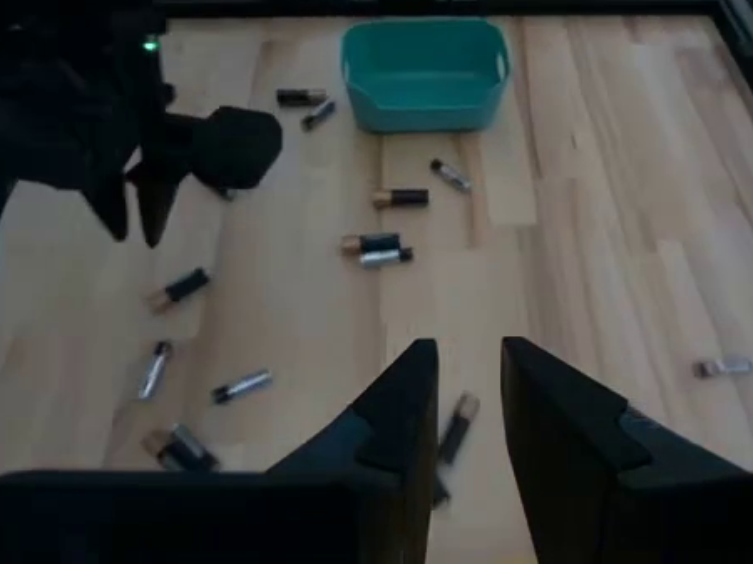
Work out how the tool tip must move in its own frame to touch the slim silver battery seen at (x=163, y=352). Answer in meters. 0.191 metres to the left, 0.140 metres down and 0.249 metres forward
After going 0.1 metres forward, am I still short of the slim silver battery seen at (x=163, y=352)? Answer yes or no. yes
